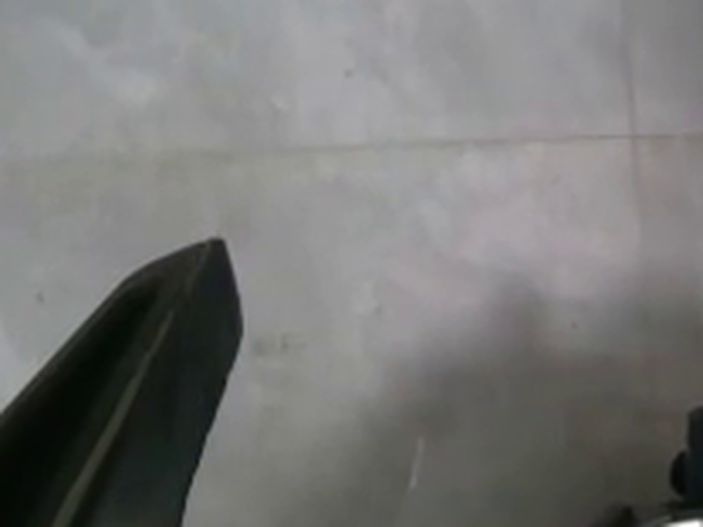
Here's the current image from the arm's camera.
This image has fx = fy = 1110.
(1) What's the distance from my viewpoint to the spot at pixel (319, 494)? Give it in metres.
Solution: 0.749 meters.
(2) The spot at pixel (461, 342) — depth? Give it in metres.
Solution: 0.756 meters.
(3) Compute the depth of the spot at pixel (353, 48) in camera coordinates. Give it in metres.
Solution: 0.779 meters.
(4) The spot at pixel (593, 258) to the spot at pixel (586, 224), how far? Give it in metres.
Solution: 0.024 meters.
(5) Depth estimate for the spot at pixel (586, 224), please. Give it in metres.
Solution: 0.761 meters.
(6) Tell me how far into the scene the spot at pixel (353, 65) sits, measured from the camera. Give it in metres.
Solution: 0.778 meters.
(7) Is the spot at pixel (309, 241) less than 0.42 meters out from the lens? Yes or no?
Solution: No.
